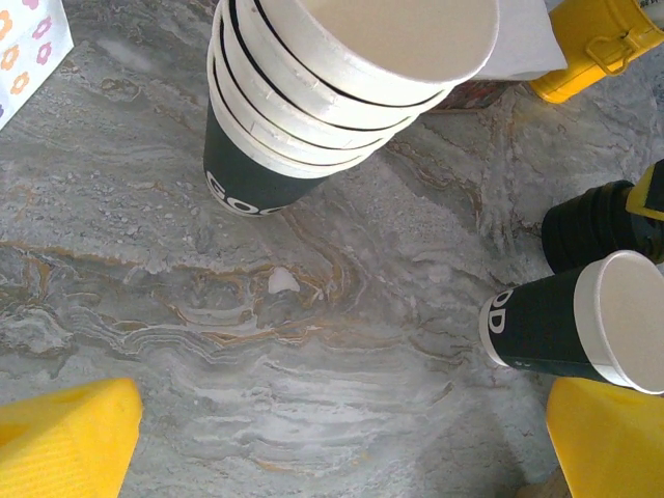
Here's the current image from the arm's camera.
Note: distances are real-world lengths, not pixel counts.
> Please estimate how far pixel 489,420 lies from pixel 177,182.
29.0 cm
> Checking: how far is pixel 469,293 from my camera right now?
34.0 cm
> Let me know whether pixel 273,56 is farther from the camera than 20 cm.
No
